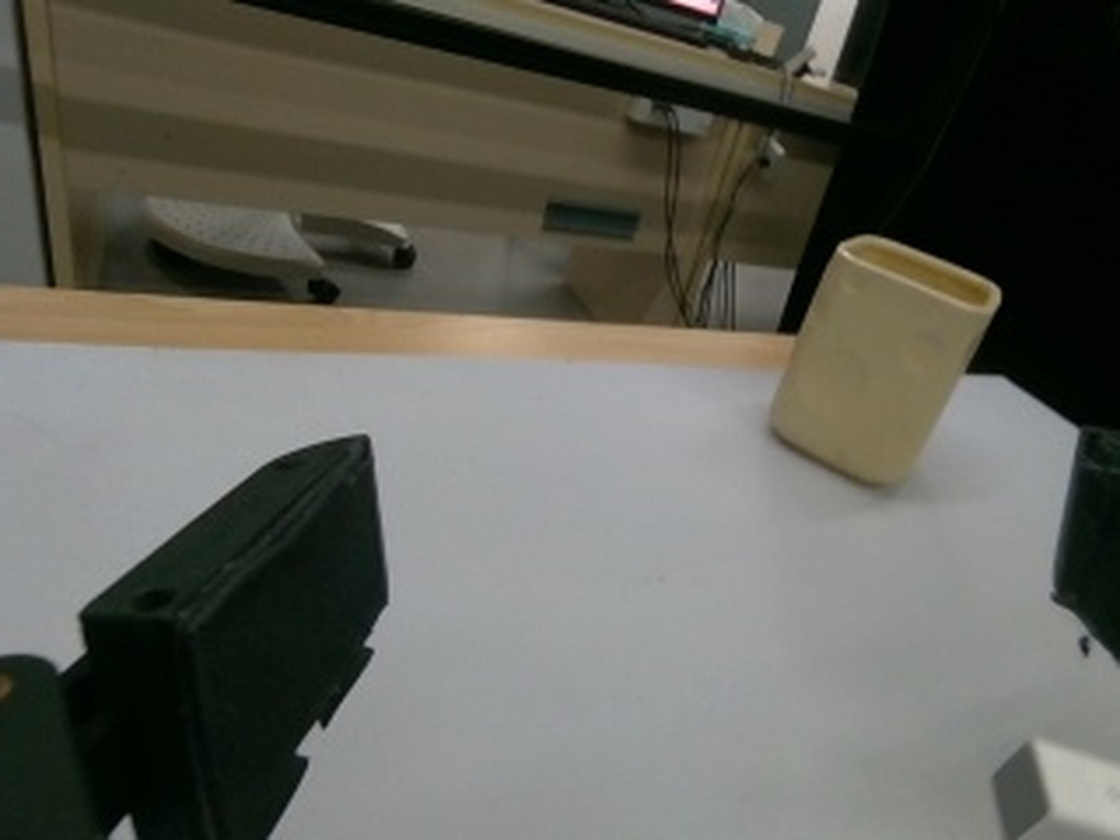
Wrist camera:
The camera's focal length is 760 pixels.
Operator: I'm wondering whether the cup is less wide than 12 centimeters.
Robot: yes
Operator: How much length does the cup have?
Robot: 13.0 centimeters
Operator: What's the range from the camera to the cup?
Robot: 36.2 centimeters
